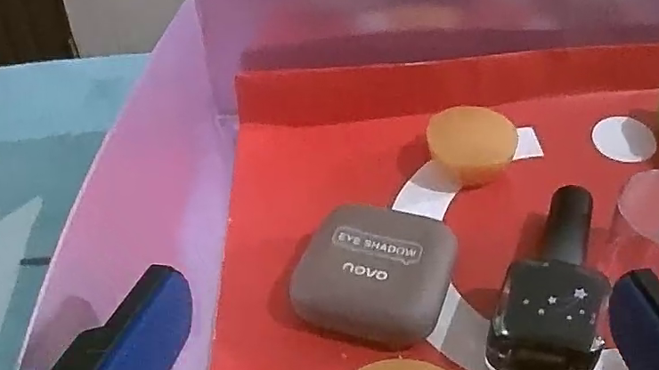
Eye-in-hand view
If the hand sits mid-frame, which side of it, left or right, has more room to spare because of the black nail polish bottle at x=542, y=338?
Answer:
Left
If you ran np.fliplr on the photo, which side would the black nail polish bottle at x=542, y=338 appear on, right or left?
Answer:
Left
